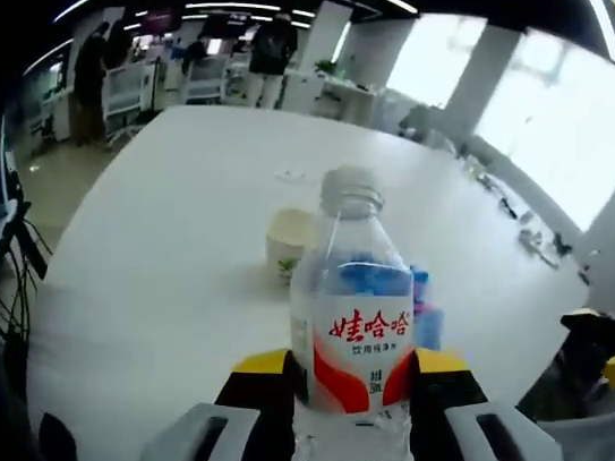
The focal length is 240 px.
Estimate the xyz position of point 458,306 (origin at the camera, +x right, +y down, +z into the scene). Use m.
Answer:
(0.269, 0.135, 0.356)

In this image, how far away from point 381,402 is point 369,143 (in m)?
0.965

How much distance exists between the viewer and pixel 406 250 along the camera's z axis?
0.439 meters

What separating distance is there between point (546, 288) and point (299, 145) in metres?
0.961

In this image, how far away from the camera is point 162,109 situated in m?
2.706

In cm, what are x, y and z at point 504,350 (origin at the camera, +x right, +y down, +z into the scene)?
(35.9, 22.0, 29.1)

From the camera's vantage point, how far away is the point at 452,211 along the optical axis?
0.648 metres

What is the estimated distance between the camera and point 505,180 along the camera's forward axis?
6.143ft

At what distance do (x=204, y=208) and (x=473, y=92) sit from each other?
3.294 meters

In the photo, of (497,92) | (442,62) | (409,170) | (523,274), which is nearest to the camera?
(523,274)

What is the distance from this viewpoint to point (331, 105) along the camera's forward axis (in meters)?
4.526

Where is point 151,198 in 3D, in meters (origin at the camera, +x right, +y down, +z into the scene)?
(-0.303, -0.066, 0.388)

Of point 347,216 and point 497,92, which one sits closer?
point 347,216

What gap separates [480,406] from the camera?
0.043m

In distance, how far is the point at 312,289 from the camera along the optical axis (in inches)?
3.56

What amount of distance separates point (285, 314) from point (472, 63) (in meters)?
3.590

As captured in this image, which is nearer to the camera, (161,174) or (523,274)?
(161,174)

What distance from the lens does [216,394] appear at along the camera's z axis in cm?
19.4

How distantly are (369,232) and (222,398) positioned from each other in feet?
0.298

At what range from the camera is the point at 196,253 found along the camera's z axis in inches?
12.89

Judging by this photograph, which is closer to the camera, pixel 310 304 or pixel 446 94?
pixel 310 304

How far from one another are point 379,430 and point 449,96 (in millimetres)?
3624

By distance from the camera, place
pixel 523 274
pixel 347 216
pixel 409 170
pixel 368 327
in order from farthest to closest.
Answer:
pixel 409 170 > pixel 523 274 > pixel 347 216 > pixel 368 327
